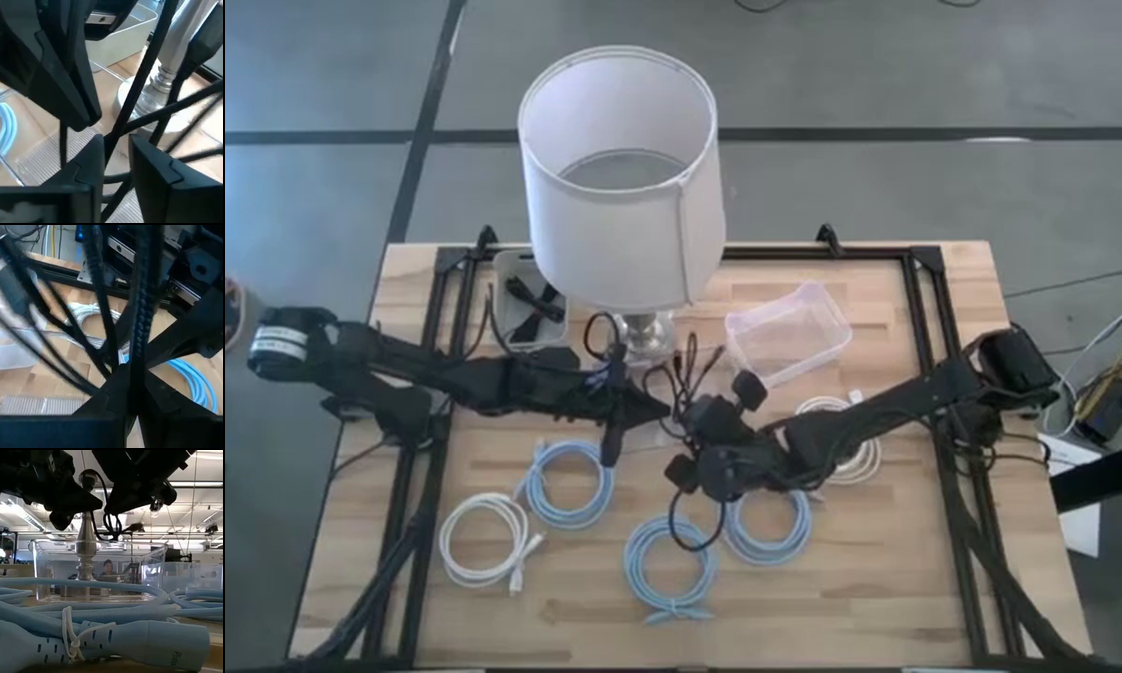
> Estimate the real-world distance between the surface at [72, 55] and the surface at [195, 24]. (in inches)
7
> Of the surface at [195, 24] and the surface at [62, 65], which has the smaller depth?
surface at [62, 65]
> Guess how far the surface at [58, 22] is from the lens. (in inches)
4
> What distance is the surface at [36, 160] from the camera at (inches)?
10
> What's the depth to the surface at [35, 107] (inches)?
13
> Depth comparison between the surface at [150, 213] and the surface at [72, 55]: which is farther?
surface at [72, 55]
